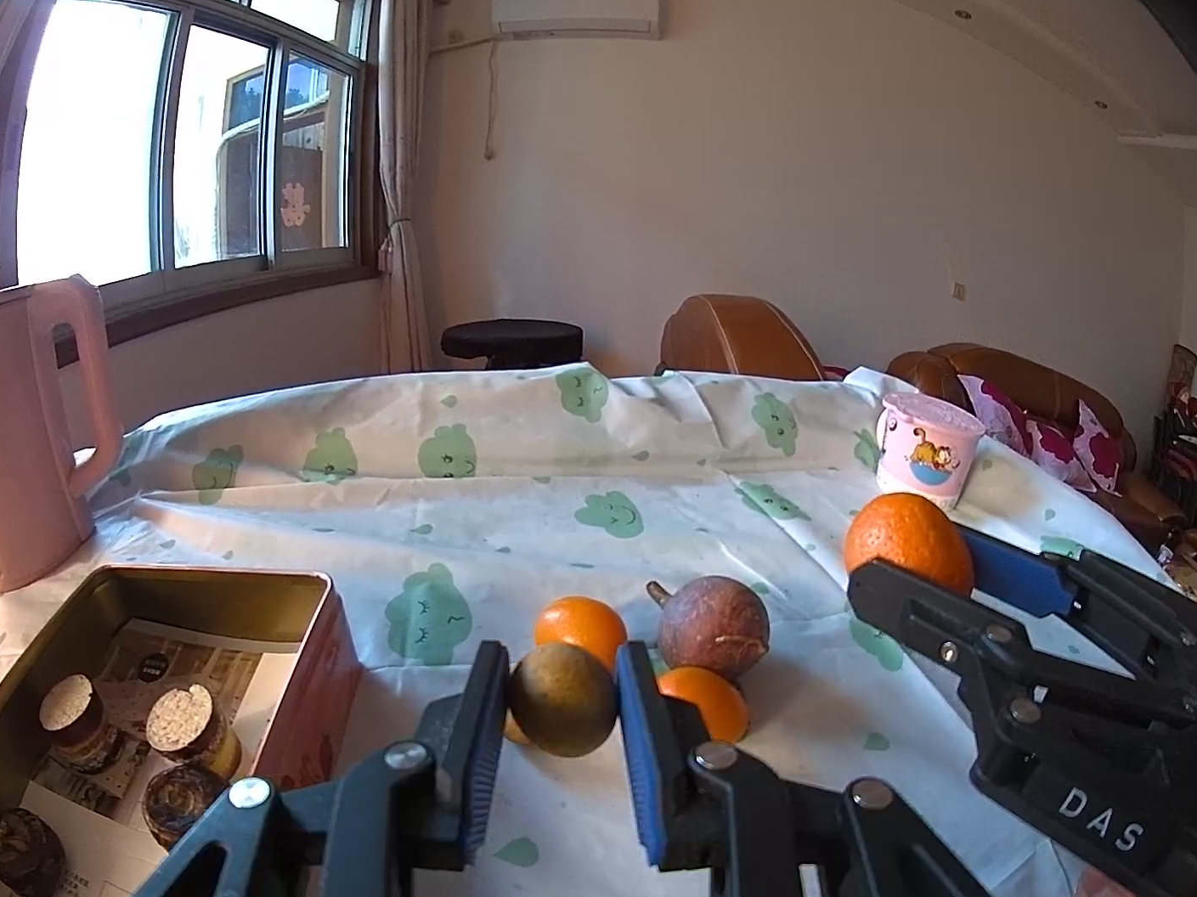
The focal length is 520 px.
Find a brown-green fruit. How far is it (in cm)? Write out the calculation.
Pixel: (559, 694)
Edge pixels: (522, 658), (604, 740)
Apparent span = √((604 − 522)² + (740 − 658)²) = 116 px
Actual span ≈ 2.6 cm
Distance from the camera = focal length × actual span ÷ apparent span = 520 × 2.6 ÷ 116 = 11.7 cm
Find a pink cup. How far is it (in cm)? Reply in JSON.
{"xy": [927, 437], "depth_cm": 34.6}
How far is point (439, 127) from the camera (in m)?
1.943
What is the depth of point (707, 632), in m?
0.190
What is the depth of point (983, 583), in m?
0.128
